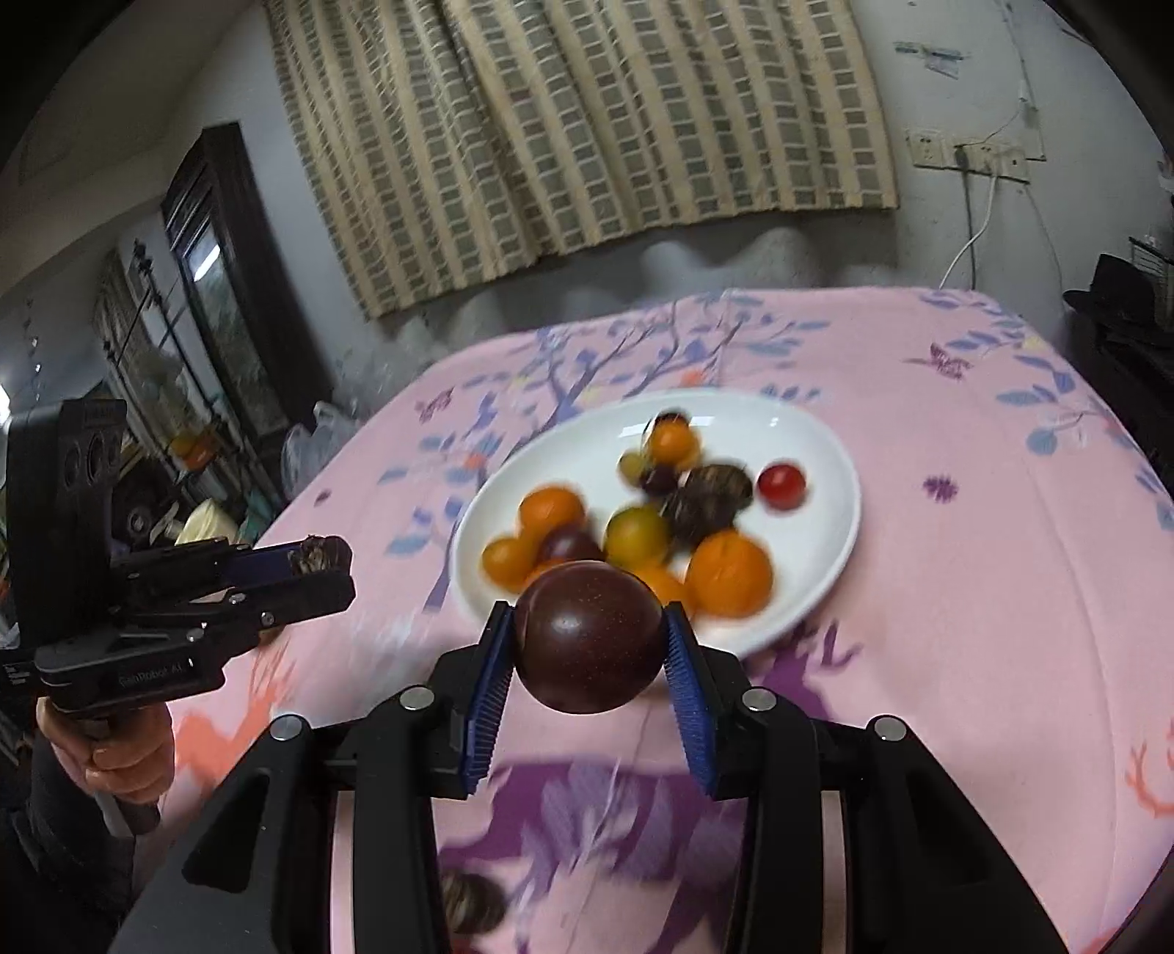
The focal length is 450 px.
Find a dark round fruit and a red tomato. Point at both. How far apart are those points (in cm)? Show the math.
Dark round fruit: at (593, 643), depth ≈ 9.6 cm
Red tomato: at (780, 485), depth ≈ 24.7 cm
Offset across the image ≈ 11.7 cm
Depth offset = 24.7 − 9.6 = 15.1 cm
Total distance = √(offset across the image² + depth offset²) = √(11.7² + 15.1²) = 19.1 cm
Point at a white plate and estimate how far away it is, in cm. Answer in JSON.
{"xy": [808, 541], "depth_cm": 23.1}
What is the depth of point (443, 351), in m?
1.271
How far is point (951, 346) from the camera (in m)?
0.339
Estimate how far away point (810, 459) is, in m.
0.264
